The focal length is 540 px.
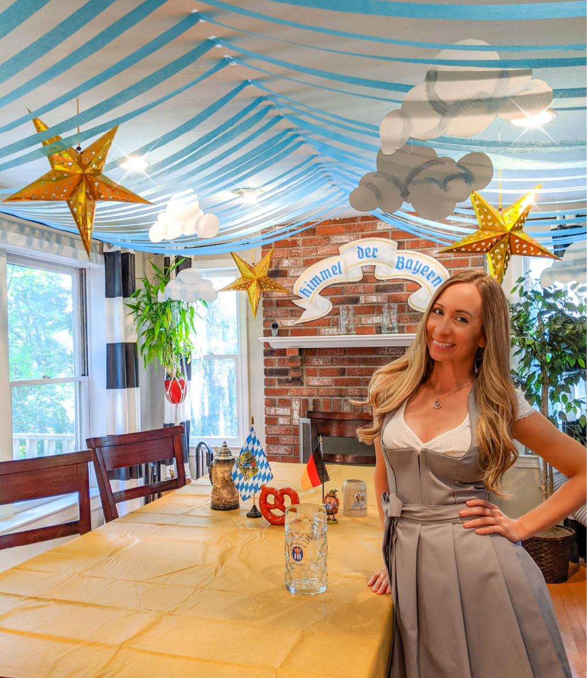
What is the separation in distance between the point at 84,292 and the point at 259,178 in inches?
71.3

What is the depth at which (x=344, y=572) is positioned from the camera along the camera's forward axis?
1411mm

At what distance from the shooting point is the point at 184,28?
1.51 metres

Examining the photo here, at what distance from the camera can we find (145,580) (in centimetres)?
137

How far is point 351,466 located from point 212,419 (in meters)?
2.27

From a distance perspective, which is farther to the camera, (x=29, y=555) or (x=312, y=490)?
(x=29, y=555)

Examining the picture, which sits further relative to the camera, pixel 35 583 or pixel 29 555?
pixel 29 555

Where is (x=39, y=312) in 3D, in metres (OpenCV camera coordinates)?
(-1.76, -0.18, 3.75)

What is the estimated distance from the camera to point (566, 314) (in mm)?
3342

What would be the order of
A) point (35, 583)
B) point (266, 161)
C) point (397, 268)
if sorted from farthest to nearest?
point (397, 268) → point (266, 161) → point (35, 583)

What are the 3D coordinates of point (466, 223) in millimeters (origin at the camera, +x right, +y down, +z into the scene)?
(1260, -838, 3936)

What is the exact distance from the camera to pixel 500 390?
53.8 inches

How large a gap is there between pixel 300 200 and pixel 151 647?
290cm

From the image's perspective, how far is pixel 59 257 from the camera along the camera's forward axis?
12.3 ft

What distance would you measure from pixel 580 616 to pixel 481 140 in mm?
2487

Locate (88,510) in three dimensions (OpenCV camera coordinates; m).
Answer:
(-0.73, 0.61, 1.92)

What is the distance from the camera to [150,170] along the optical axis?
238cm

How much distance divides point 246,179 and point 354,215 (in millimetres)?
1254

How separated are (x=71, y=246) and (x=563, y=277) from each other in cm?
321

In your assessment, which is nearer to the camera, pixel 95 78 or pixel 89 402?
pixel 95 78

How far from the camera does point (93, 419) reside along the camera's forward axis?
13.7 ft

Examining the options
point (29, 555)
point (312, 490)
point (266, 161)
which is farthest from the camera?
point (29, 555)

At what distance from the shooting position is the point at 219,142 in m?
2.26
